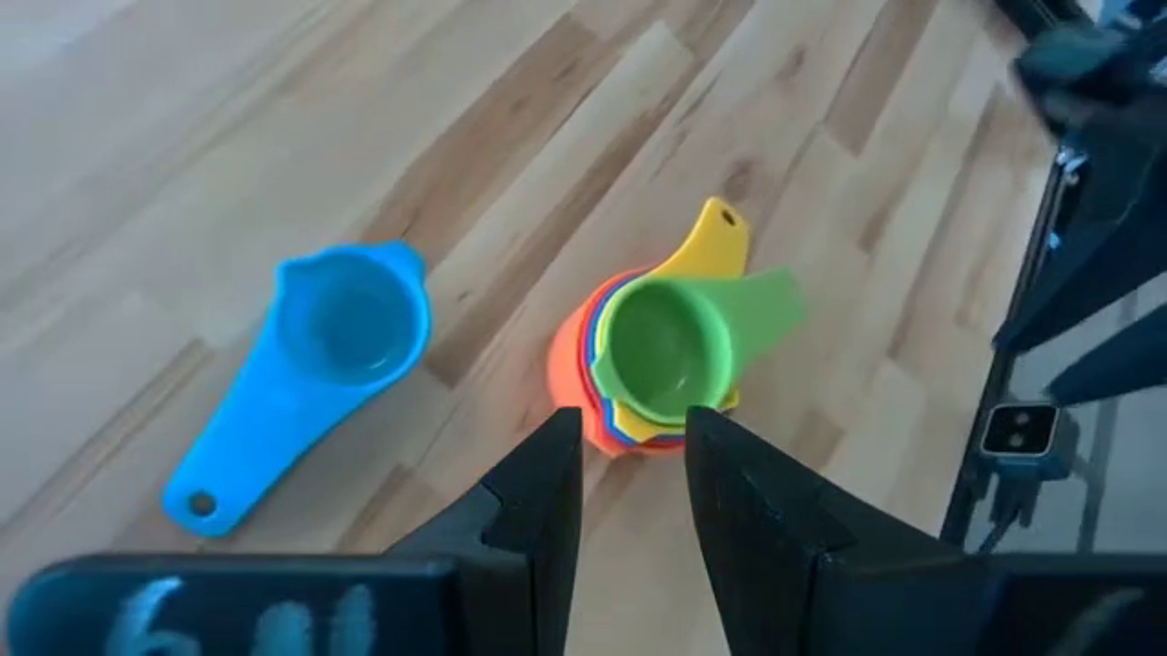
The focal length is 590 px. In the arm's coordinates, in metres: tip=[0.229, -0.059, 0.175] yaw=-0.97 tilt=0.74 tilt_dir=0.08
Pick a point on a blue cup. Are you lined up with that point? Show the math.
Blue cup: at (341, 338)
Where the gripper would land if lowered straight down: (445, 474)
Gap right in the image ~ -0.051 m
Gap up in the image ~ 0.059 m
Image right, in the arm's axes = (cos(yaw), sin(yaw)) = (cos(-0.97), sin(-0.97)) = (0.565, -0.825)
Image up, in the arm's axes = (-sin(yaw), cos(yaw)) = (0.825, 0.565)
Move = gap right * image right + gap up * image up = -0.051 * (0.565, -0.825) + 0.059 * (0.825, 0.565) = (0.020, 0.075) m
New position = tip + move = (0.229, -0.059) + (0.020, 0.075) = (0.249, 0.016) m
Distance to move = sqrt(0.020**2 + 0.075**2) = 0.078 m
Lined up (within 0.02 m)? 0.078 >= 0.02, so no
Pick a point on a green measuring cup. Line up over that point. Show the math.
Green measuring cup: at (690, 327)
Where the gripper would land if lowered straight down: (445, 474)
Gap right in the image ~ 0.103 m
Gap up in the image ~ 0.069 m
Image right, in the arm's axes = (cos(yaw), sin(yaw)) = (cos(-0.97), sin(-0.97)) = (0.565, -0.825)
Image up, in the arm's axes = (-sin(yaw), cos(yaw)) = (0.825, 0.565)
Move = gap right * image right + gap up * image up = 0.103 * (0.565, -0.825) + 0.069 * (0.825, 0.565) = (0.115, -0.046) m
New position = tip + move = (0.229, -0.059) + (0.115, -0.046) = (0.344, -0.105) m
Distance to move = sqrt(0.115**2 + (-0.046)**2) = 0.124 m
Lined up before the move (within 0.02 m)? 0.124 >= 0.02, so no
